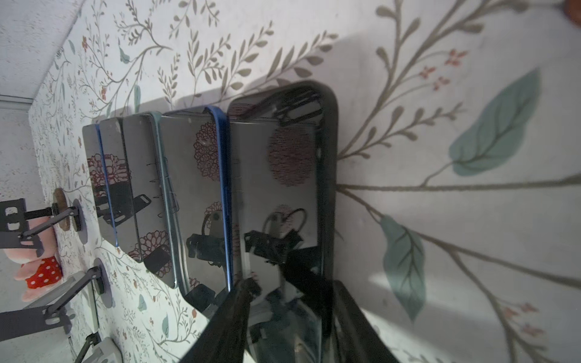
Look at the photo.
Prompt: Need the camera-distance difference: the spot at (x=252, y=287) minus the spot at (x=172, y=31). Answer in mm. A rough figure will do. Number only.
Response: -29

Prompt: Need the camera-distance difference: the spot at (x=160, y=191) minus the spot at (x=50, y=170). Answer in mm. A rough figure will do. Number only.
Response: -328

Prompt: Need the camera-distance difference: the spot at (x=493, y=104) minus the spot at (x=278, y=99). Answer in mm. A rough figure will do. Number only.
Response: -32

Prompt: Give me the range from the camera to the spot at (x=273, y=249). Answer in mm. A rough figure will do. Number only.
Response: 107

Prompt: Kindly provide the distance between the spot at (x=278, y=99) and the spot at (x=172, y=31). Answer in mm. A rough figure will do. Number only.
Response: 118

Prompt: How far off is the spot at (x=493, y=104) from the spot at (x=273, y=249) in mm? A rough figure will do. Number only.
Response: 101

